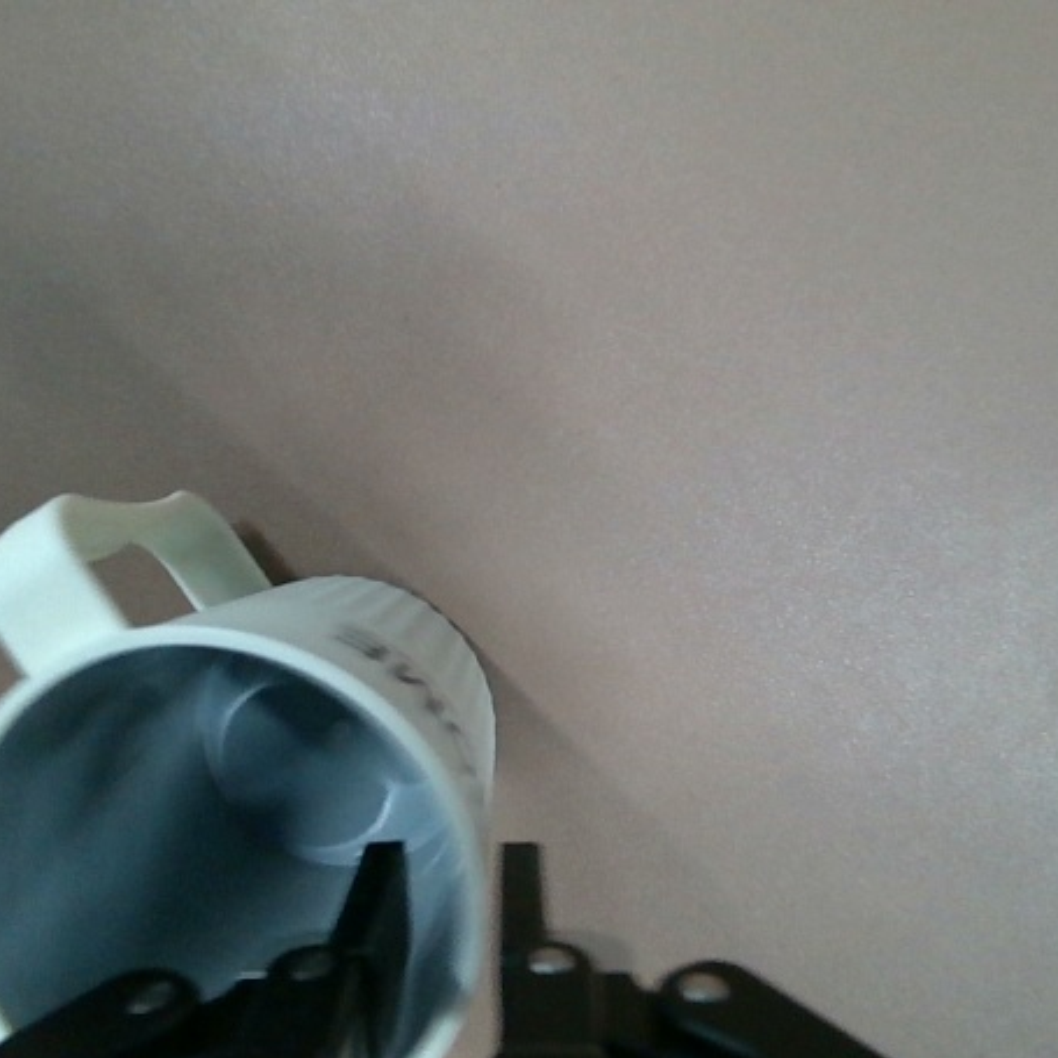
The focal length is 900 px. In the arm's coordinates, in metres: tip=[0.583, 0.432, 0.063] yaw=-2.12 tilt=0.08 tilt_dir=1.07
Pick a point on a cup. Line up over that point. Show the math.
Cup: pixel (173, 796)
Where the gripper would land: (453, 889)
Gap right in the image ≈ -0.069 m
Gap up in the image ≈ 0.002 m
Image right, in the arm's axes = (cos(yaw), sin(yaw)) = (cos(-2.12), sin(-2.12)) = (-0.522, -0.853)
Image up, in the arm's axes = (-sin(yaw), cos(yaw)) = (0.853, -0.522)
Move = gap right × image right + gap up × image up = -0.069 × (-0.522, -0.853) + 0.002 × (0.853, -0.522) = (0.038, 0.058) m
New position = tip + move = (0.583, 0.432) + (0.038, 0.058) = (0.621, 0.490) m
Distance to move = √(0.038² + 0.058²) = 0.069 m
Already lined up (within 0.02 m)? 0.069 ≥ 0.02, so no
